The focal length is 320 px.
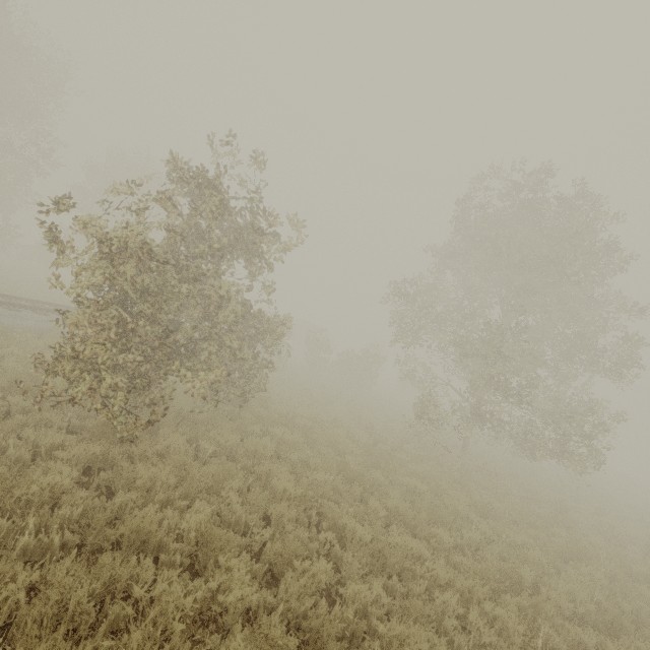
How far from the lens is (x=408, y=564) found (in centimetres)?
603

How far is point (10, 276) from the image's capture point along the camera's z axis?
21.8 m

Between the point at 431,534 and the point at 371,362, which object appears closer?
the point at 431,534

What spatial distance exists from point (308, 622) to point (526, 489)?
15026 millimetres

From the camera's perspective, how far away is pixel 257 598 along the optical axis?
3838mm

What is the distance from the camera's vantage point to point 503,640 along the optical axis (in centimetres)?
491

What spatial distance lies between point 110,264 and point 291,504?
5.59m

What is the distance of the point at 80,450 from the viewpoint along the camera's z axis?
5.37m

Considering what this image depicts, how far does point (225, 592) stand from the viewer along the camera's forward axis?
376 cm

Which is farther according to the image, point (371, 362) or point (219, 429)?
point (371, 362)

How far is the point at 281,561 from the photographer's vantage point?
4793mm

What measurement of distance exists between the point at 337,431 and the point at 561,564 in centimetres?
691

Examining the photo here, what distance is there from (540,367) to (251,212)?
1361cm

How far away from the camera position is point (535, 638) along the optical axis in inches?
199

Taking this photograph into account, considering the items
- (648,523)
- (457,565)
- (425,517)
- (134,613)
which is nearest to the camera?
(134,613)

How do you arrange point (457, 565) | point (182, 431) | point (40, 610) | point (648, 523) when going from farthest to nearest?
1. point (648, 523)
2. point (182, 431)
3. point (457, 565)
4. point (40, 610)

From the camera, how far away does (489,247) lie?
14859mm

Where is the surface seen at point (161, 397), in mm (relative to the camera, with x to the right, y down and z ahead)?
(-3303, 1472, 6586)

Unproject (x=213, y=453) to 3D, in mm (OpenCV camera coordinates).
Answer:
(-2762, 3190, 8070)

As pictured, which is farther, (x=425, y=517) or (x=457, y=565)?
(x=425, y=517)

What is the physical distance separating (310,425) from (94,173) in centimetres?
3275

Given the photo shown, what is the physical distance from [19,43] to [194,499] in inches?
1232

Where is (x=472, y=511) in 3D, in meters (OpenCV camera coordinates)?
(4.32, 5.44, 9.49)
